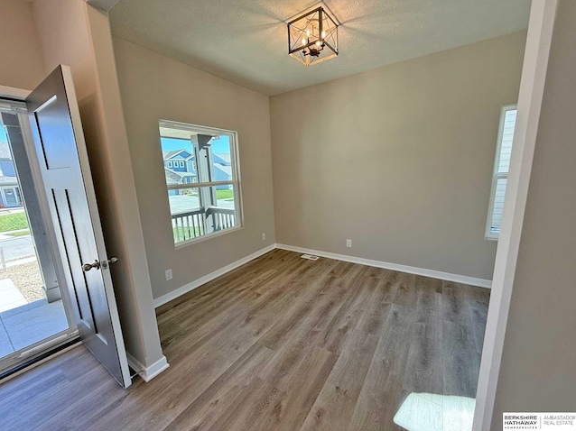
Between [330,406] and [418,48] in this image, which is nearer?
[330,406]

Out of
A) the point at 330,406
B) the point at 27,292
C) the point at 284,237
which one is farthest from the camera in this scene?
the point at 284,237

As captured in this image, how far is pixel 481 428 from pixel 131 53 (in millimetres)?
3506

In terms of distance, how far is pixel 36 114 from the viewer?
163 centimetres

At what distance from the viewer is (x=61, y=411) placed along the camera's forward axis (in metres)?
1.49

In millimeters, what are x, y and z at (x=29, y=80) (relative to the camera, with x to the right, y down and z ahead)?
(-1990, -1039, 1771)

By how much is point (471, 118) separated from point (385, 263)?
207 cm

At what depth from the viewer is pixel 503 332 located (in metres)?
0.71

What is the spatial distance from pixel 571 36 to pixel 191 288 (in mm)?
3366

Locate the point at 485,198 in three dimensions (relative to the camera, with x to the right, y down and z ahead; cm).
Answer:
(226, -19, 264)

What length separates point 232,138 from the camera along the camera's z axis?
3.46 metres

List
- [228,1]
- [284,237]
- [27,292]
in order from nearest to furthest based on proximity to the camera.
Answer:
1. [228,1]
2. [27,292]
3. [284,237]

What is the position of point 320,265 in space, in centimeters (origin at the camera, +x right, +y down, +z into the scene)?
(50, 78, 359)

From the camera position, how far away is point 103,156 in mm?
1459

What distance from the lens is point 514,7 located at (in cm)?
190

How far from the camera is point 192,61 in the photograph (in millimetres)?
2636

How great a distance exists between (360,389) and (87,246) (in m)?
2.07

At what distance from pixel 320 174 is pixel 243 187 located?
4.11 ft

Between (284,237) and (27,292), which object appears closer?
(27,292)

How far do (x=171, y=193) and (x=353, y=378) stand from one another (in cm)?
261

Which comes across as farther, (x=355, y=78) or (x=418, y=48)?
(x=355, y=78)

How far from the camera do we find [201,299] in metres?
2.72

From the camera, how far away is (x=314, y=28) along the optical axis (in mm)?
2029
